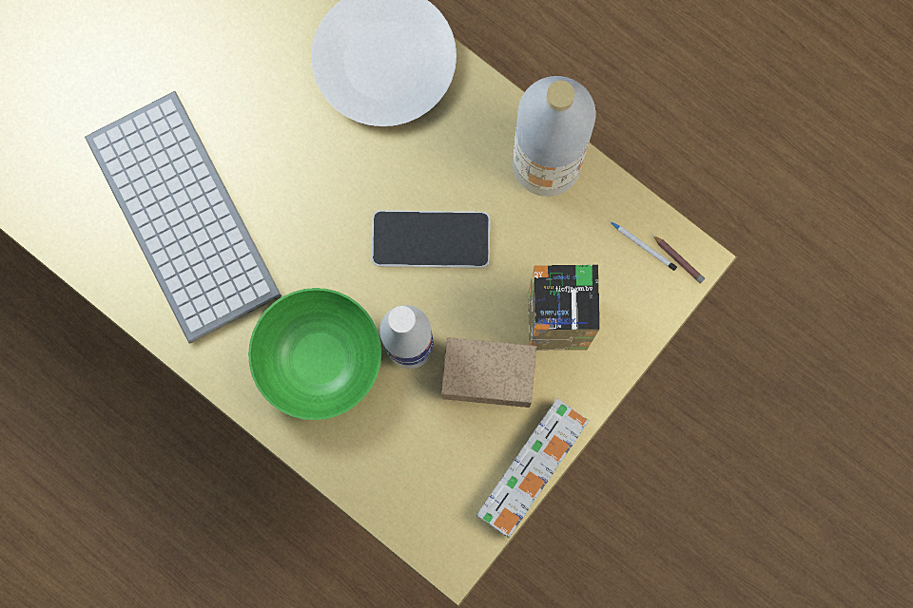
range to the pencil at (679,259):
1.9 m.
lens-to-bottle at (407,336) distance:
1.8 m.
the plate at (383,59) distance from lens:
2.0 m.
dist the bottle at (407,336) to the box at (563,307):
0.2 m.
pixel (500,404) z distance from camera:
1.9 m.
